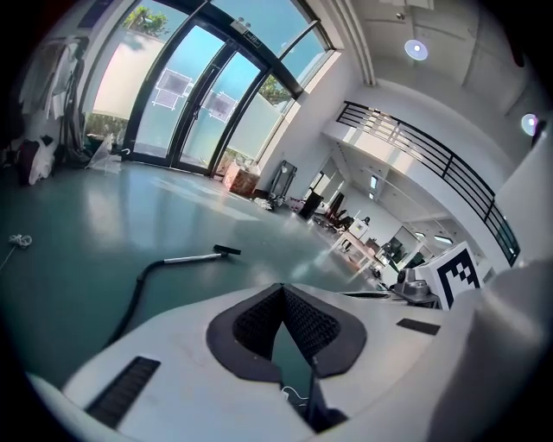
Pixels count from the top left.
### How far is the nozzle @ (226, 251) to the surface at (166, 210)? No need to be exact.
3 feet.

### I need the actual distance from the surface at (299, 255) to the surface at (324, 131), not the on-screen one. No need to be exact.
13 feet.

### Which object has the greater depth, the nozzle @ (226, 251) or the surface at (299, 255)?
The surface at (299, 255).

